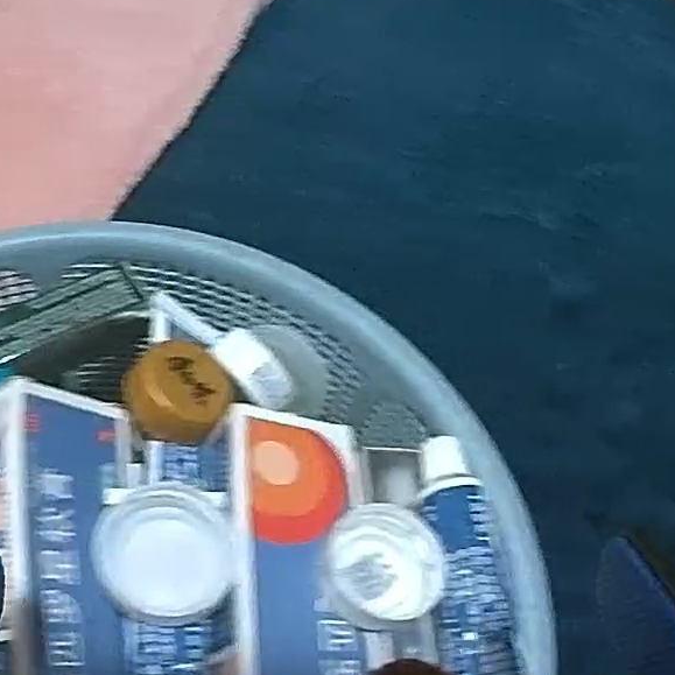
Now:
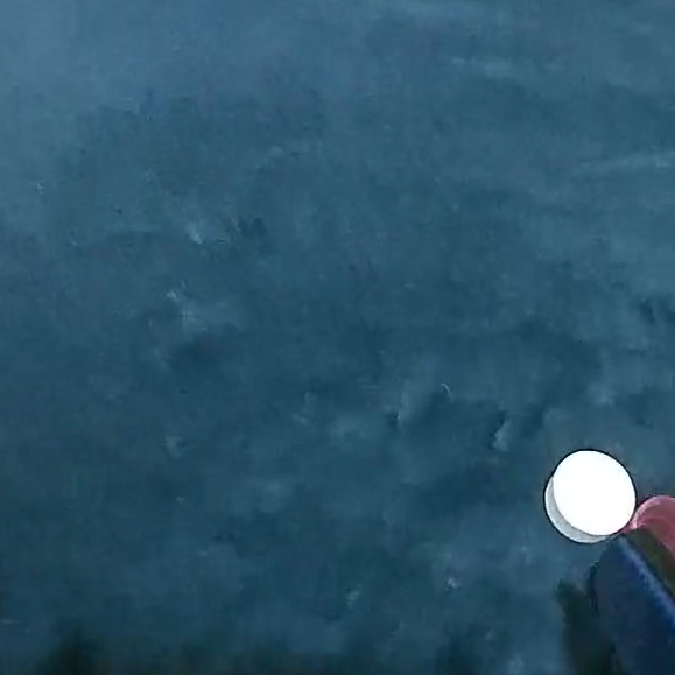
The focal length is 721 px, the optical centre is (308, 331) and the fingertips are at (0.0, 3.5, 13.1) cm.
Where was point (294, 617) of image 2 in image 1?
[656, 497]
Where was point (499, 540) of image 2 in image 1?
out of view
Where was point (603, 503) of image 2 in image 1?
out of view
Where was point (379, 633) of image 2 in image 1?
out of view
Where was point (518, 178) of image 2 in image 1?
out of view
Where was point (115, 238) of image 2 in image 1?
[485, 216]
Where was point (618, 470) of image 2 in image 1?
out of view
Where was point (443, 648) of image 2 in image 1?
out of view
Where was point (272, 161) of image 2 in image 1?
[589, 175]
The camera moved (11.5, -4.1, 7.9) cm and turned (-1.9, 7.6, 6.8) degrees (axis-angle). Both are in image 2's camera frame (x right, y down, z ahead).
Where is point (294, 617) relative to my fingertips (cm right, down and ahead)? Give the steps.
Match in image 1: (656, 497)
Lens distortion: too large to triangulate
Estimated depth ~ 20.0 cm
Right of the camera ~ -0.4 cm
Down from the camera ~ 8.4 cm
From the fingertips = (right, down, depth) - fingertips = (-0.4, 8.4, 20.0) - (0.0, 3.5, 13.1) = (-0.4, 4.9, 6.9) cm
Would closing now pinch that exact spot? no
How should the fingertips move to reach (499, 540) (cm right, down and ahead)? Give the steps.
Match in image 1: out of view, so can't triangulate
Estimated depth ~ 21.9 cm
Right of the camera ~ 6.1 cm
Down from the camera ~ 6.7 cm
From the fingertips = (right, down, depth) - fingertips = (6.1, 6.7, 21.9) - (0.0, 3.5, 13.1) = (6.1, 3.2, 8.8) cm
Would closing now pinch that exact spot? no
